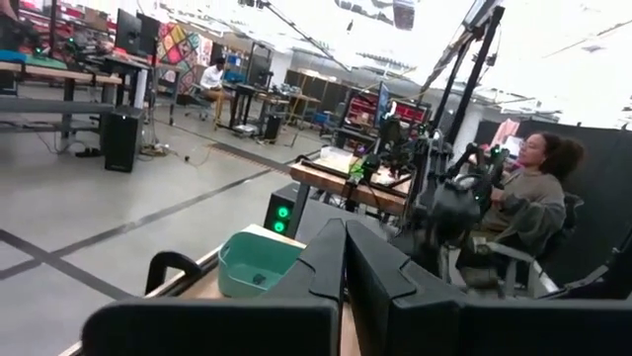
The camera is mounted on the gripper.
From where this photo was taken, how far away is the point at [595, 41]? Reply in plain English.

4.0 meters or so.

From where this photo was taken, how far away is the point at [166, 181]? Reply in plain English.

3.4 meters or so.

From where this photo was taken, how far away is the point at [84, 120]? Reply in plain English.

3.7 meters or so.

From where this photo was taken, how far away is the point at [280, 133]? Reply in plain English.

6.4 meters or so.

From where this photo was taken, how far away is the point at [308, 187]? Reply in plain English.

1.8 meters or so.

